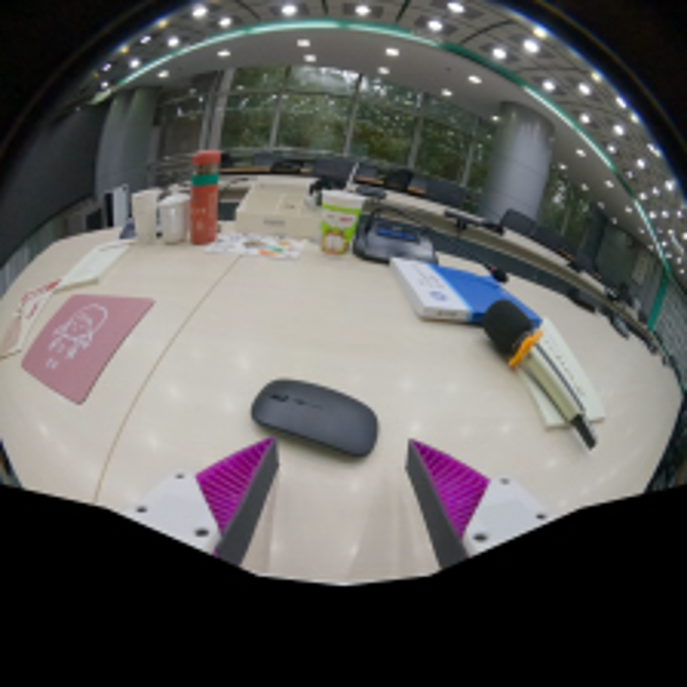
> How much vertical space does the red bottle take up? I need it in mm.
207 millimetres
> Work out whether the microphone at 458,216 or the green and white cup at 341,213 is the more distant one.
The microphone
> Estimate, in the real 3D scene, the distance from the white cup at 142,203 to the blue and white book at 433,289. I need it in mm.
687 millimetres
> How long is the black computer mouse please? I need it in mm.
106 millimetres
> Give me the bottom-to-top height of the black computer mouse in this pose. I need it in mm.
23 millimetres
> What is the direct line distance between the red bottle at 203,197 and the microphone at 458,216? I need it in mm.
1582 millimetres
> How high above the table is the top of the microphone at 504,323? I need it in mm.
66 millimetres
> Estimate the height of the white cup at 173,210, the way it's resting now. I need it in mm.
112 millimetres
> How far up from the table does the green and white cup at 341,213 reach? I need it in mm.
129 millimetres
